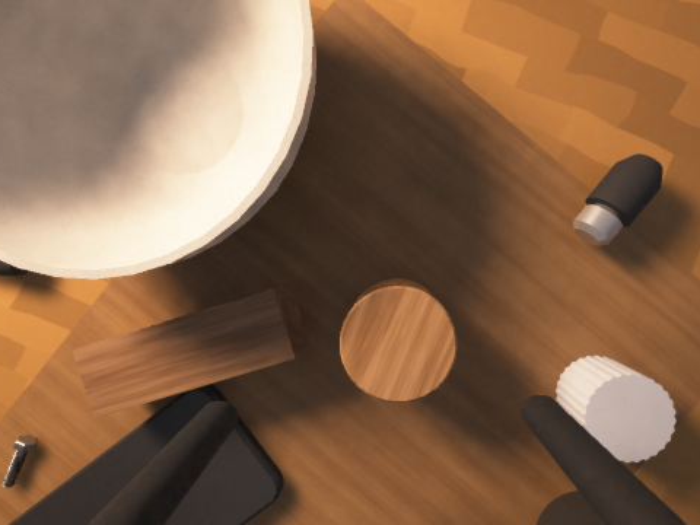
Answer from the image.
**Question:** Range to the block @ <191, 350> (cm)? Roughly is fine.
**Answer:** Around 17 centimetres

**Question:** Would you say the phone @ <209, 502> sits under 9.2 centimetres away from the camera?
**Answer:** Nope

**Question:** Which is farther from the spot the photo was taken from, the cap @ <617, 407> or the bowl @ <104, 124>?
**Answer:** The bowl

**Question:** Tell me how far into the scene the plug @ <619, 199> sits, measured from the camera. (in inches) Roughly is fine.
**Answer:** Around 6 inches

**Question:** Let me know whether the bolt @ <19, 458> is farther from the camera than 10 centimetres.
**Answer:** Yep

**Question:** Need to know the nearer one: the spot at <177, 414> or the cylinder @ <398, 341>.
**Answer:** The cylinder @ <398, 341>

